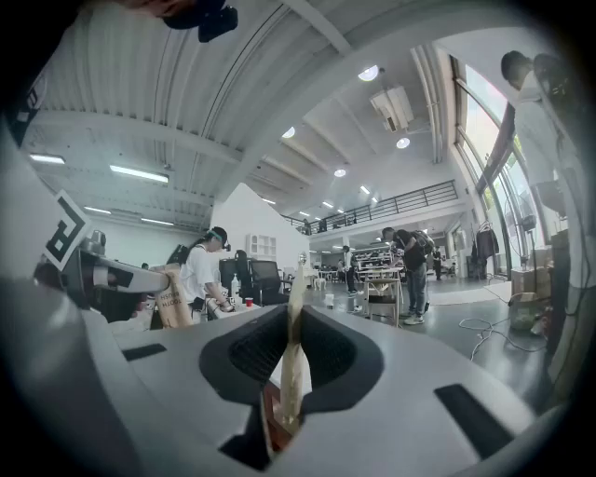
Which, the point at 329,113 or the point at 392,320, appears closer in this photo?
the point at 392,320

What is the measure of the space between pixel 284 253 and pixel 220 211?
264.5cm

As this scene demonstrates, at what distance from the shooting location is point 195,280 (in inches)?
39.48

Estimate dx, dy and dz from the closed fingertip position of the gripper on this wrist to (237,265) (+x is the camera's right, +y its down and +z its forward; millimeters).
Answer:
(-1002, 437, 2159)

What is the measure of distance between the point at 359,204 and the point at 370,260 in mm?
2779

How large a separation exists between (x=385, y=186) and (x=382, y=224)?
5.902ft

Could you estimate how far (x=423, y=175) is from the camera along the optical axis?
418.5cm

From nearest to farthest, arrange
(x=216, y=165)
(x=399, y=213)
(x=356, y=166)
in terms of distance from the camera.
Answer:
(x=216, y=165) → (x=399, y=213) → (x=356, y=166)

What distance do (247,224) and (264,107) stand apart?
10.767 feet

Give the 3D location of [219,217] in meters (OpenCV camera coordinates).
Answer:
(-1.842, -0.441, 3.069)

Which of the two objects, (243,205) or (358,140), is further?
(358,140)

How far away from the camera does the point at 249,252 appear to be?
3.96 metres

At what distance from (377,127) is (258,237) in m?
5.92

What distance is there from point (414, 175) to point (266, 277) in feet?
21.24

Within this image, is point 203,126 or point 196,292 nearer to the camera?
point 196,292

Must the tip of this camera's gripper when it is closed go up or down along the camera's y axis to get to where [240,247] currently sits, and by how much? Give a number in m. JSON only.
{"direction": "down", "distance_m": 0.260}

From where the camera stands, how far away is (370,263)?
577.8 cm

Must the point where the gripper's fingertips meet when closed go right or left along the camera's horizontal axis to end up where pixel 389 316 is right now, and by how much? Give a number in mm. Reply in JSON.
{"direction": "right", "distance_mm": 1472}

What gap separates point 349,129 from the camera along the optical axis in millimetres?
4573

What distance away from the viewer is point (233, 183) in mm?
2338

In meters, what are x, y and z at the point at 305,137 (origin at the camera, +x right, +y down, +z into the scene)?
(0.360, -4.164, 5.230)

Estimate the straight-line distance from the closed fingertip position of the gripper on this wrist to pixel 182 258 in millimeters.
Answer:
1369

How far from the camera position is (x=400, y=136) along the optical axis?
4.14m

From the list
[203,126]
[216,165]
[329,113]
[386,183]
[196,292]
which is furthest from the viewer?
[386,183]

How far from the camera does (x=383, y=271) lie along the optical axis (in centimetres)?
189.7

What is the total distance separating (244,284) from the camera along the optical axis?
2.14 meters

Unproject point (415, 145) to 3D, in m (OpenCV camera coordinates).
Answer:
(4.889, -3.737, 4.194)
